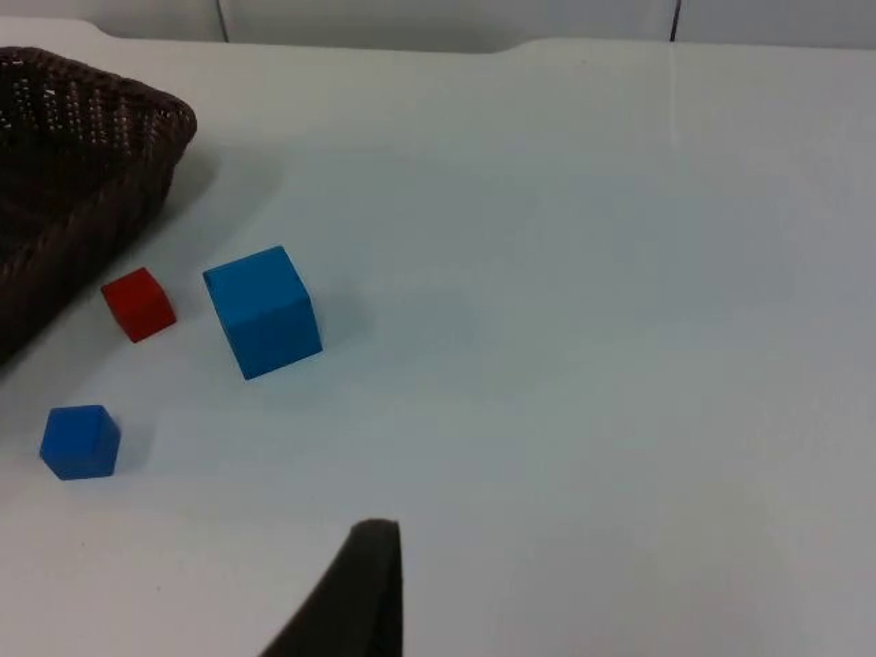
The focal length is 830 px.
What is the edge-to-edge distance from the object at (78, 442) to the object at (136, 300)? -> Approximately 3 inches
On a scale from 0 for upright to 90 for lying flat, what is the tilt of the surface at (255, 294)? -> Approximately 89 degrees
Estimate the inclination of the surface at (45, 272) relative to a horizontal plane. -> Approximately 72 degrees
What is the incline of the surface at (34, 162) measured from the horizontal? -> Approximately 1 degree
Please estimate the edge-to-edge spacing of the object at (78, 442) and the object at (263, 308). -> Approximately 3 inches
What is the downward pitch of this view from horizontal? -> Approximately 48 degrees
